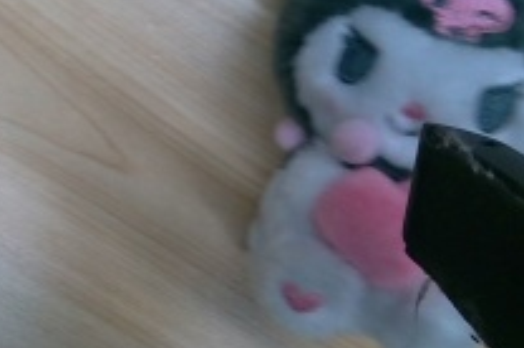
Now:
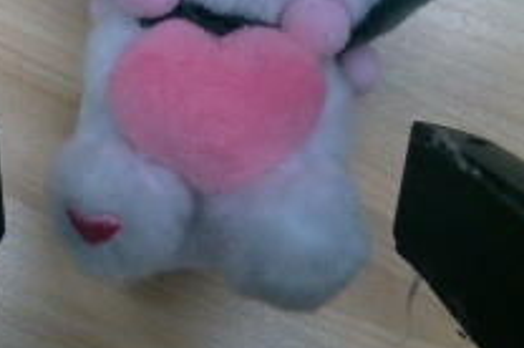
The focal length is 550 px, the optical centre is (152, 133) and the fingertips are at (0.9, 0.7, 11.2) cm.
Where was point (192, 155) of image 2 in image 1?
[381, 264]
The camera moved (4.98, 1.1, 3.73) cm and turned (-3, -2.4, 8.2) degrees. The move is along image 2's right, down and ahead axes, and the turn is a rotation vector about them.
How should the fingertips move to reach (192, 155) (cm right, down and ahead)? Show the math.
In image 1: (381, 264)
Lens distortion: small
Corrected for the turn = (381, 264) rotated by (3, 2.4, -8.2) degrees = (421, 200)
Shift in x = 421 − 192 = 229 px
Pixels from centre = 421 − 152 = 269 px
Depth = (focal length × move right − pixels from centre × move ahead) / shift = (550 × 4.98 − 269 × 3.73) / 229 = (2739 − 1003.37) / 229 = 1735.63 / 229 = 7.6 cm
Right of the camera = (x − centre x) × depth / focal length = (192 − 152) × 7.6 / 550 = 0.6 cm
Down from the camera = (y − centre y) × depth / focal length = (155 − 133) × 7.6 / 550 = 0.3 cm
From the fingertips = (right, down, depth) − fingertips = (0.6, 0.3, 7.6) − (0.9, 0.7, 11.2) = (-0.3, -0.4, -3.6) cm
Is that point where the fingertips would close? maybe
